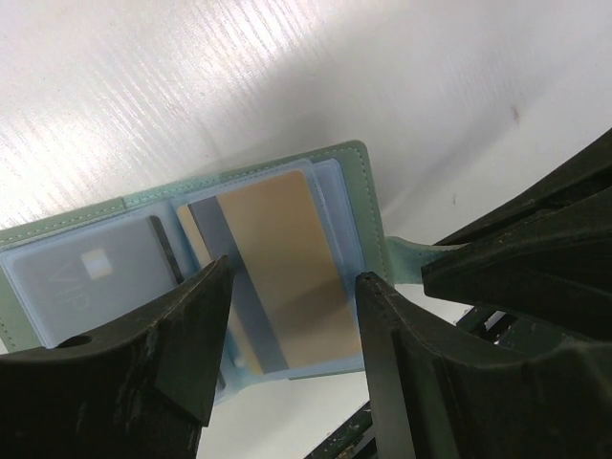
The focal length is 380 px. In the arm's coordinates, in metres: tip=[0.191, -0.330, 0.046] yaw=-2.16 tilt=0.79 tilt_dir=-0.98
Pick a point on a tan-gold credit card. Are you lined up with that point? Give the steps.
Tan-gold credit card: pixel (292, 320)
Spot straight below the gripper: (289, 278)
Gap right in the picture ≈ 0.001 m
Gap up in the picture ≈ -0.020 m
Picture right, in the arm's axes = (cos(yaw), sin(yaw)) = (cos(-2.16), sin(-2.16)) = (-0.556, -0.831)
Picture up, in the arm's axes = (-sin(yaw), cos(yaw)) = (0.831, -0.556)
Move = gap right × picture right + gap up × picture up = 0.001 × (-0.556, -0.831) + (-0.020) × (0.831, -0.556) = (-0.017, 0.010) m
Target = tip + move = (0.191, -0.330) + (-0.017, 0.010) = (0.174, -0.320) m
Distance to move = √((-0.017)² + 0.010²) = 0.01972 m
Lined up (within 0.02 m)? 0.01972 < 0.02, so yes
